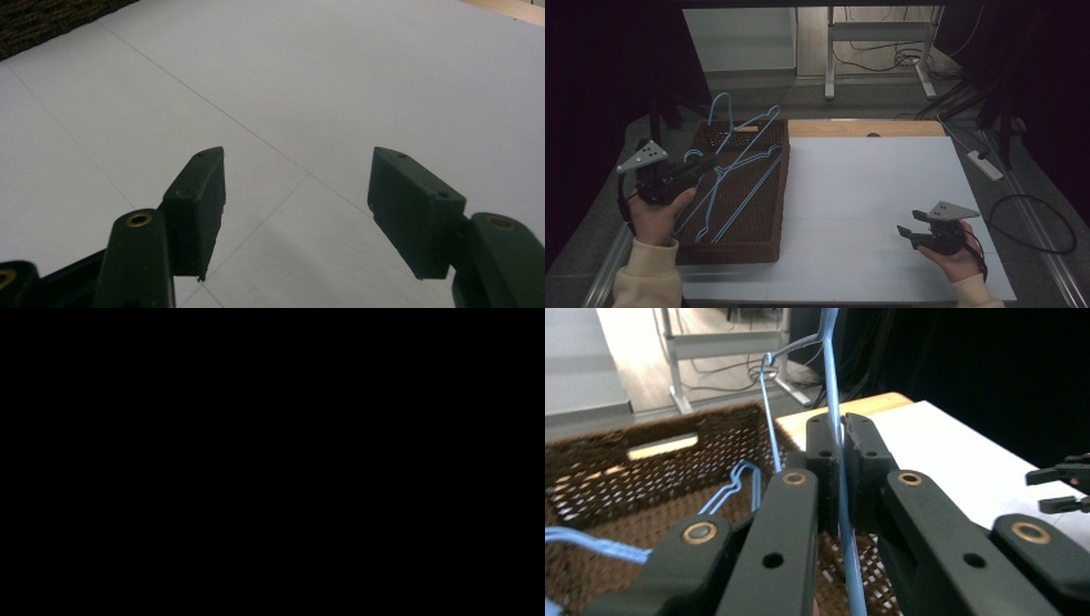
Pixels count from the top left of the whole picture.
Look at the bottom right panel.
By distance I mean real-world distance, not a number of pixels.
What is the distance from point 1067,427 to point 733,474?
1053 millimetres

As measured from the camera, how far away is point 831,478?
8.8 cm

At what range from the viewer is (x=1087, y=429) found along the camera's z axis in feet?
2.797

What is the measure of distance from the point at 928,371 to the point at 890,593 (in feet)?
4.316

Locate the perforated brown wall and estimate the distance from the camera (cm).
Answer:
[641,475], 35.3 cm

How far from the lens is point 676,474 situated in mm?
386

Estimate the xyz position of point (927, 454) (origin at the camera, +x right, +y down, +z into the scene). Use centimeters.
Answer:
(22.7, -1.5, 57.6)

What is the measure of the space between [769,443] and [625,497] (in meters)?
0.196

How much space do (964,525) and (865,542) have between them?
0.225 meters

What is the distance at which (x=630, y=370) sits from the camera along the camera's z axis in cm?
197.8

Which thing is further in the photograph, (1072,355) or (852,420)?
(1072,355)

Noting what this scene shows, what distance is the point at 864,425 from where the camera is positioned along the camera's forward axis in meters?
0.106

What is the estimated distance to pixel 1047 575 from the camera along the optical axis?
2.01 inches

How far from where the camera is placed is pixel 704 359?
2309 mm

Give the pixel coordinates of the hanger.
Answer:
[836, 404]

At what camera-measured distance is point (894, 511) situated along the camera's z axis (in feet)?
0.240

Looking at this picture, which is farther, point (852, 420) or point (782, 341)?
point (782, 341)

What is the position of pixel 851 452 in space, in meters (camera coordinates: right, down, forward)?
(0.012, -0.003, 0.095)
